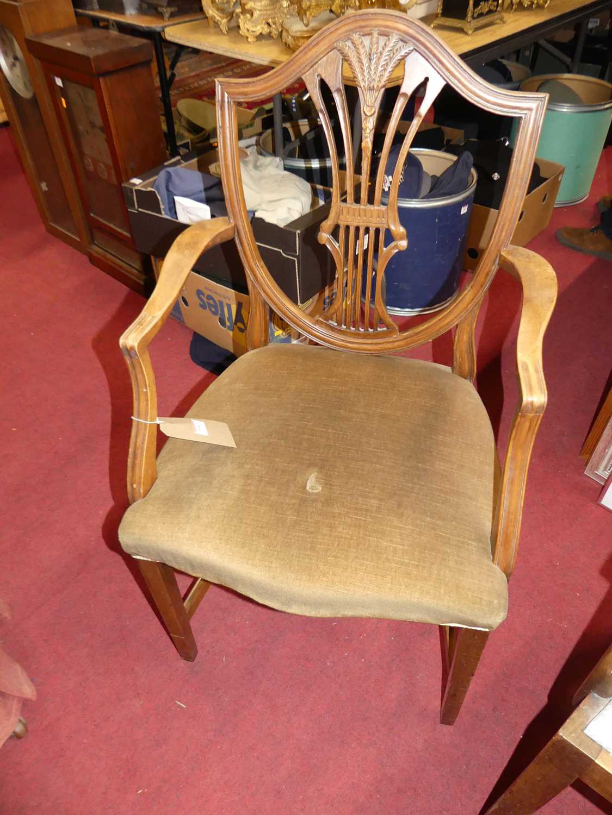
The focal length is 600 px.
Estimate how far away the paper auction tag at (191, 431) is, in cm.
92.3
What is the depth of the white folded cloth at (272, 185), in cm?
161.9
